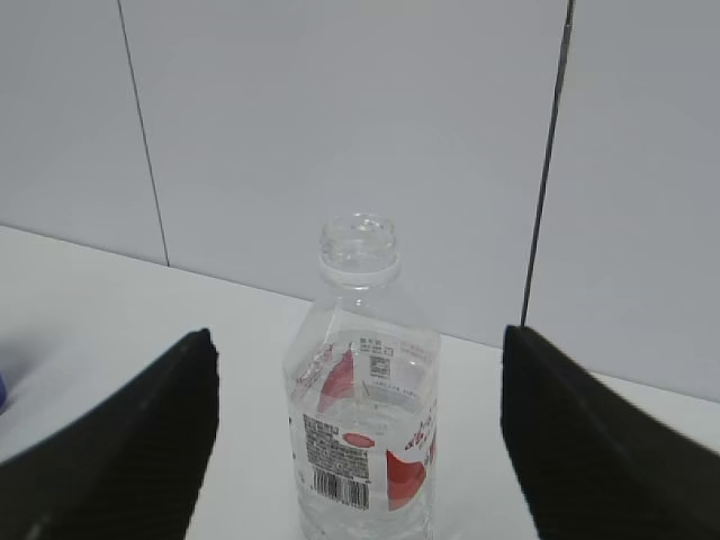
Query: what is distance of point x=653, y=326 to the camera
Result: 44 centimeters
Query: Is the distance from the camera to point x=36, y=50 greater than the distance to point x=146, y=416? Reply YES or NO.
Result: YES
Query: Compute the depth of point x=551, y=460 in camera coordinates.
Result: 9 centimeters
Query: What's the depth to point x=208, y=271?
Result: 63 centimeters
Query: am i right that point x=214, y=87 is further from camera than point x=649, y=163
Reply YES or NO.
Result: YES
Query: How distant is point x=36, y=50 from point x=551, y=460?
Result: 67 centimeters
Query: Could you work out the distance between point x=653, y=326 and point x=208, y=271?
Result: 45 centimeters
